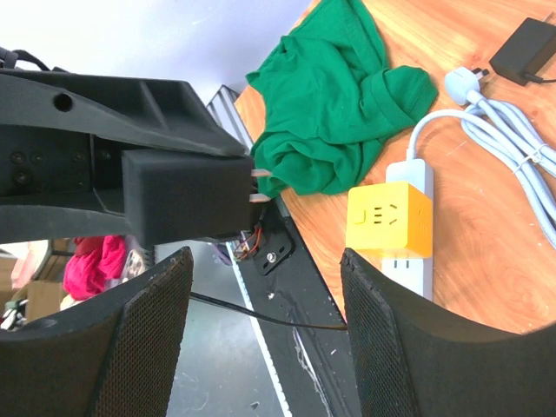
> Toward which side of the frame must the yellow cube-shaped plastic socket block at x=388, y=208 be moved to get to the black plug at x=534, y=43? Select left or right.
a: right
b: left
a: right
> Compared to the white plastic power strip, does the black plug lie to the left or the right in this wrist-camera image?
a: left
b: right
b: right
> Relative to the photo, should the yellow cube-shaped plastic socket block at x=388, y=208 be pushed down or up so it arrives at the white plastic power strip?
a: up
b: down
b: down
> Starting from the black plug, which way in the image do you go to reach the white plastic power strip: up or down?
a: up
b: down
b: down
